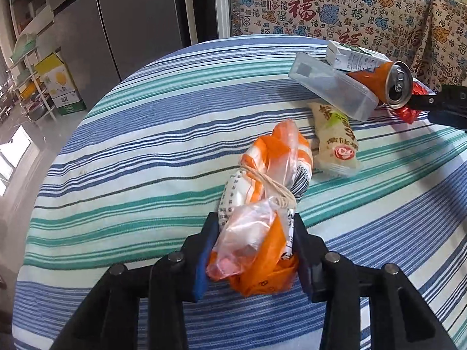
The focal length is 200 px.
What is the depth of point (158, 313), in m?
0.046
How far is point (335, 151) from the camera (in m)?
0.136
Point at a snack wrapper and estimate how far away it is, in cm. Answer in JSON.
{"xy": [251, 254], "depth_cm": 9.0}
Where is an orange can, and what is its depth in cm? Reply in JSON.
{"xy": [389, 80], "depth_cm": 16.2}
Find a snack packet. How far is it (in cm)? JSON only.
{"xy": [336, 158], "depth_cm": 13.6}
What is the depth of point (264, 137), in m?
0.137
